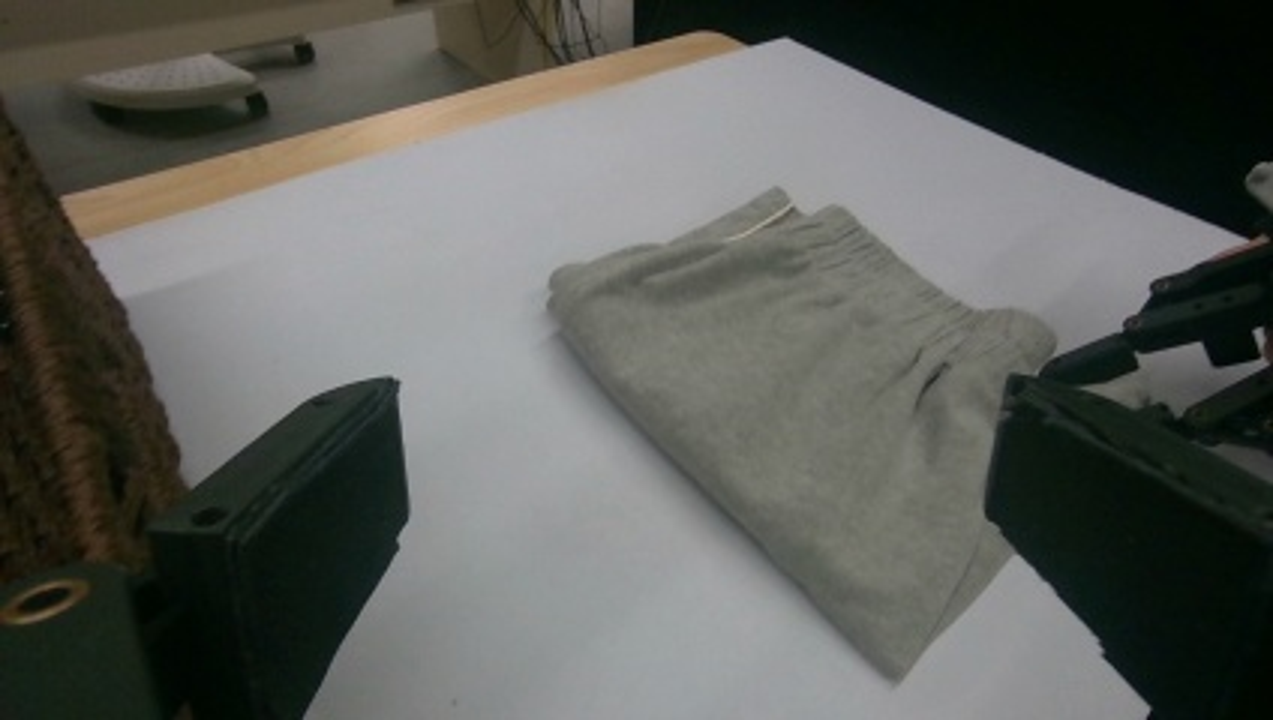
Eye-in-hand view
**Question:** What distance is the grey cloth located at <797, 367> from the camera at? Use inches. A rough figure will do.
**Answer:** 13 inches

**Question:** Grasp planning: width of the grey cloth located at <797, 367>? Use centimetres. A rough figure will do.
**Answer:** 23 centimetres

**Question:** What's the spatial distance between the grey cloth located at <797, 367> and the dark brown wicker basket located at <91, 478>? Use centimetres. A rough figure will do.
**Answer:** 27 centimetres

